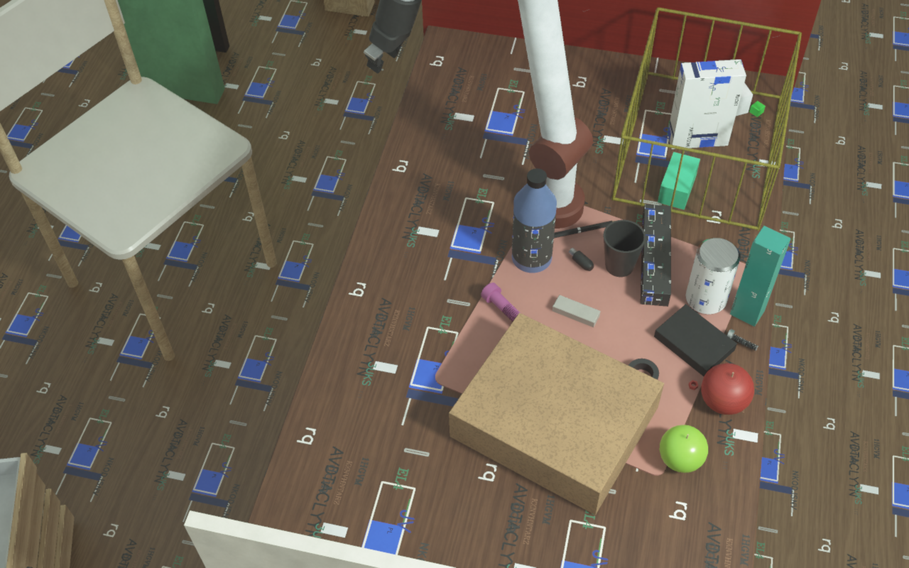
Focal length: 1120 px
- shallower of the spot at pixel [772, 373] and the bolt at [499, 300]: The bolt at [499, 300].
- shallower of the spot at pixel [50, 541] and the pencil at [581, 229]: The pencil at [581, 229].
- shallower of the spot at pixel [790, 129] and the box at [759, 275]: The box at [759, 275].
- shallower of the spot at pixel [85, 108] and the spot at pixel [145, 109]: The spot at pixel [145, 109].
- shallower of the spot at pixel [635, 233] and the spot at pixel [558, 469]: The spot at pixel [558, 469].
